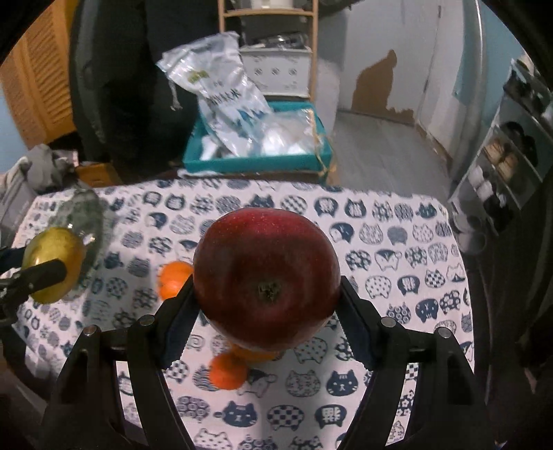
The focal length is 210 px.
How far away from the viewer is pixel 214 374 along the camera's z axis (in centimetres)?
18.0

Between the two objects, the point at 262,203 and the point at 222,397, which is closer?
the point at 222,397

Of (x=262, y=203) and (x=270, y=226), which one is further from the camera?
(x=262, y=203)

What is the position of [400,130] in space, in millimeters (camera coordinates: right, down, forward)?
(993, -701, 1261)

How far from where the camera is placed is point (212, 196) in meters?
0.352

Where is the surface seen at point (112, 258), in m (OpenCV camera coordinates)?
(-0.253, 0.056, 0.279)

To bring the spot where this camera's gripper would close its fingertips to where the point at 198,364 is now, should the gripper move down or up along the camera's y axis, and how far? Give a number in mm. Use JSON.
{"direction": "down", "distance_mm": 138}

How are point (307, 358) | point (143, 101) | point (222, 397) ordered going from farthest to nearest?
point (143, 101) > point (307, 358) > point (222, 397)

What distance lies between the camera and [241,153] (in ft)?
1.645

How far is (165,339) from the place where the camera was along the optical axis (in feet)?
0.198

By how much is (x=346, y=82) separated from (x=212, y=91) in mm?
1221

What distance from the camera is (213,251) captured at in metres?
0.082

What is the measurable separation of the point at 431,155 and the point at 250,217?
1593mm

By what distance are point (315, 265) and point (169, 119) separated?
64.1 cm

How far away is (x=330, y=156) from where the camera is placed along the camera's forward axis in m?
0.459

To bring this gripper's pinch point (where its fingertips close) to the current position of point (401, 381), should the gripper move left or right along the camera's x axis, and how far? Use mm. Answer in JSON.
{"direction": "right", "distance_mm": 39}

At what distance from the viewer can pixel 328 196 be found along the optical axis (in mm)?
341

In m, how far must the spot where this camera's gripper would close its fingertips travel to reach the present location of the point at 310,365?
0.167

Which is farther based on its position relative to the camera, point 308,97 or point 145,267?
point 308,97

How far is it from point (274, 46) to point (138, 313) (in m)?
0.836

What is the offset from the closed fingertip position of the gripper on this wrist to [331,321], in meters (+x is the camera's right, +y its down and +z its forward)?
(0.083, 0.091, 0.120)

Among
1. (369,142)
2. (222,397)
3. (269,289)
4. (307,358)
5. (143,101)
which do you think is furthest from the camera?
(369,142)

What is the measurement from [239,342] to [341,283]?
5.5 cm

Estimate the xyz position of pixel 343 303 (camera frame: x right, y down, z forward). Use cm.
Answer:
(3.5, 3.7, 9.0)

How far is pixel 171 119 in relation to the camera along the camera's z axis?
532mm

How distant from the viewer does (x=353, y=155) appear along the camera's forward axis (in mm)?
1046

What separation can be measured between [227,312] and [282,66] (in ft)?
2.252
